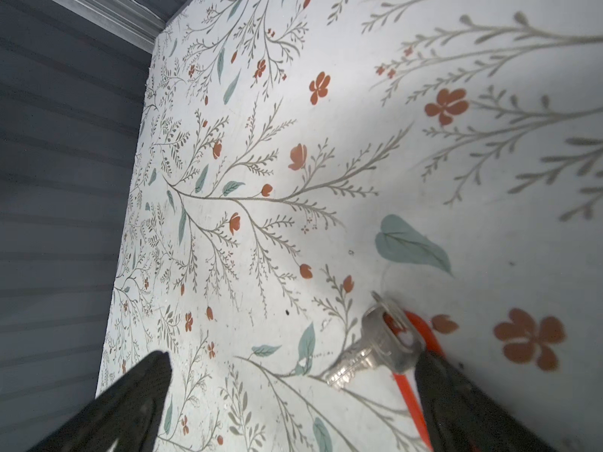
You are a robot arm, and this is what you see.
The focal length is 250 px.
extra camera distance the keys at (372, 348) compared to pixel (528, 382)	3.2 cm.
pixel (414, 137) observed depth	11.0 cm.
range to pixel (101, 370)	42.8 cm.
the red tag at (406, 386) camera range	10.3 cm.
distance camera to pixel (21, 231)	38.7 cm.
